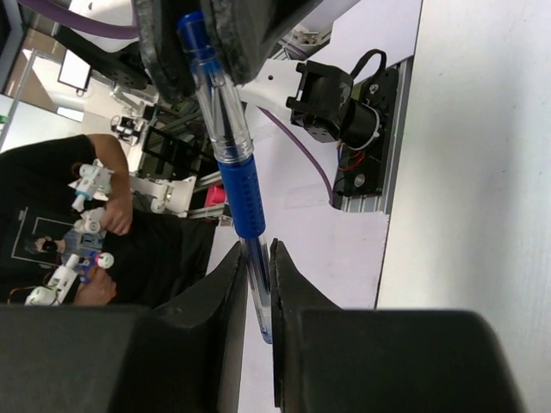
Seen from the camera, the thin blue pen at (238, 194) lies at a depth of 9.8 cm.
The distance from the surface at (303, 114) to the thin blue pen at (238, 194) is 34.5 cm.
Of the surface at (473, 46) and the surface at (126, 257), nearest the camera position is the surface at (473, 46).
The surface at (303, 114) is at a depth of 42.0 cm.
The distance between the camera and the surface at (413, 169) comes out to 43.0 cm.
The depth at the surface at (394, 169) is 45.7 cm.
Between the surface at (448, 263) and the surface at (469, 62), the distance is 24.5 cm.
